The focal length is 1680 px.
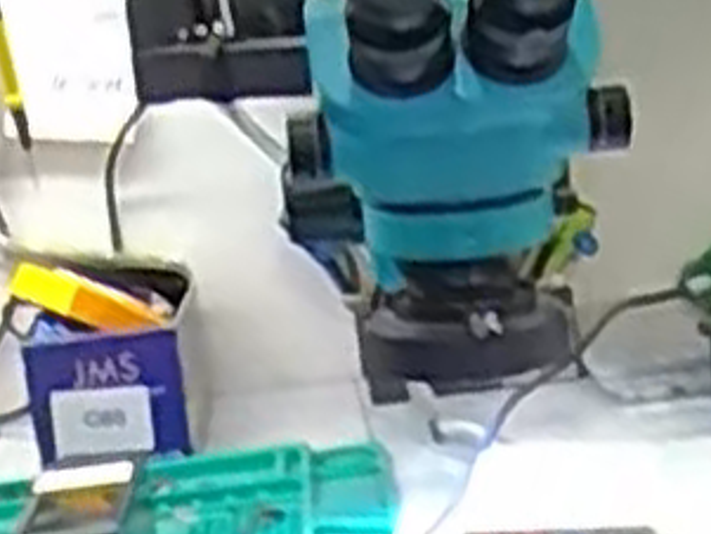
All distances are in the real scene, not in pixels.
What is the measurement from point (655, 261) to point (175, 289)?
374 millimetres

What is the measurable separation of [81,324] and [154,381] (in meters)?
0.055

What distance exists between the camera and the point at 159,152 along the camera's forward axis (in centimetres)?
113.3

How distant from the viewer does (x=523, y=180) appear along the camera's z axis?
71.5 cm

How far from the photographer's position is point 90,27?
104.3 cm

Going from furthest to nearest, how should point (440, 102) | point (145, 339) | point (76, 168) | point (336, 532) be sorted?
point (76, 168) → point (145, 339) → point (336, 532) → point (440, 102)

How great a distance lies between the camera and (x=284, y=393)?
1174 mm

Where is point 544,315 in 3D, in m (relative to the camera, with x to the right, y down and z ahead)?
(0.084, 0.022, 0.753)

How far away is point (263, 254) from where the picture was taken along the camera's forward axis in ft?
3.806

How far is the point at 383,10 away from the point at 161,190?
0.543 meters

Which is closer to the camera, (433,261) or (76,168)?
(433,261)

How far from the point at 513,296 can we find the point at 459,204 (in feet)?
0.204

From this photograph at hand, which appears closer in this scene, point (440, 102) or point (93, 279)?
point (440, 102)

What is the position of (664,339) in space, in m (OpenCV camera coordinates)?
(0.185, 0.043, 1.018)

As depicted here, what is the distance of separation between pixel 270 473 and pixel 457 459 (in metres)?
0.116

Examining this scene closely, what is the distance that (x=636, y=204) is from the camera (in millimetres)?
1170

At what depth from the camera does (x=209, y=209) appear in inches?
45.53

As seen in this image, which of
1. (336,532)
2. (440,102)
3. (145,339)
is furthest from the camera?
(145,339)

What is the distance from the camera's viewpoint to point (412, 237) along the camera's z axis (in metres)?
0.735

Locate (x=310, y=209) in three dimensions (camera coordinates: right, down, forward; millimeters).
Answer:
(-23, -29, 842)

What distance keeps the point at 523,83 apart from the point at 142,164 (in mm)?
489

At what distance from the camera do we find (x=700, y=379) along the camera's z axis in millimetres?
1019
